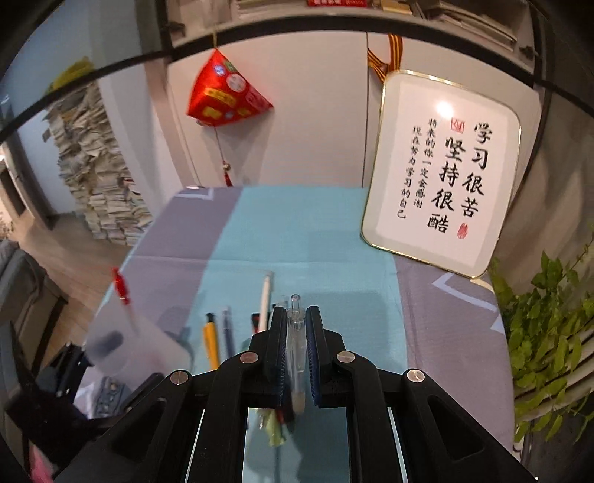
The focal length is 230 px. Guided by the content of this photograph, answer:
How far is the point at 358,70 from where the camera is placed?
0.37 metres

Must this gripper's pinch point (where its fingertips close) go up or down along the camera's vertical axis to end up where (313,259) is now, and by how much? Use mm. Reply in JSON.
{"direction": "up", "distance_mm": 29}

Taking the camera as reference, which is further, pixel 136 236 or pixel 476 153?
pixel 136 236

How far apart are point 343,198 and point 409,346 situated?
0.855ft

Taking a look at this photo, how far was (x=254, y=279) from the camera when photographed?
0.924ft

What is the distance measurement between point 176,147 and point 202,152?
0.288ft

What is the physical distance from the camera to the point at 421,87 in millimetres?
192

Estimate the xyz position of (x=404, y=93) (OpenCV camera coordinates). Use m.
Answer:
(0.134, -0.195, 0.205)

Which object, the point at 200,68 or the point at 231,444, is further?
the point at 200,68

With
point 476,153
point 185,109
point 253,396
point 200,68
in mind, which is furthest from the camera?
point 185,109

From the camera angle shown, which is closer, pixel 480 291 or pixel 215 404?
pixel 215 404

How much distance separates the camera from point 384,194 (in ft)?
0.88

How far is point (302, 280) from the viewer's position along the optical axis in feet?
0.90

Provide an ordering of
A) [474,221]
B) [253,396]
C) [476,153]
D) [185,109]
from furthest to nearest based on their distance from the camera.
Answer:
[185,109] → [474,221] → [476,153] → [253,396]

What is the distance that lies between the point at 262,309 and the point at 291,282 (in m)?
0.05

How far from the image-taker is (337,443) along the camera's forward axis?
15.0 centimetres

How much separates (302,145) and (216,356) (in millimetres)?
523

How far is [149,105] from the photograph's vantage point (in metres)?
0.43

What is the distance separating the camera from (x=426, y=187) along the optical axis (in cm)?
23.9

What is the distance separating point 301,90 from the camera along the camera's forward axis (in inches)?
17.17

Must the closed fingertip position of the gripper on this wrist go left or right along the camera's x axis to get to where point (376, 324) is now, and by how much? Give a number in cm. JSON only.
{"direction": "right", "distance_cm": 8.6}

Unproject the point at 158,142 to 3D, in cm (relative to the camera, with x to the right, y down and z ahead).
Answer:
(-40.0, -32.3, 52.2)

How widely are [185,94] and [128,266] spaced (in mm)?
480

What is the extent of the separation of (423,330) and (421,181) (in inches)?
6.94

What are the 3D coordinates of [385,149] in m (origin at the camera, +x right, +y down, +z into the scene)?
(0.111, -0.128, 0.247)

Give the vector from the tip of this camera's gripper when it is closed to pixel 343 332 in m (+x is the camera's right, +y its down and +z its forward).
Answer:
(0.049, 0.047, 0.098)

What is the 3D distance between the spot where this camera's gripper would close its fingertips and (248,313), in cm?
13.6
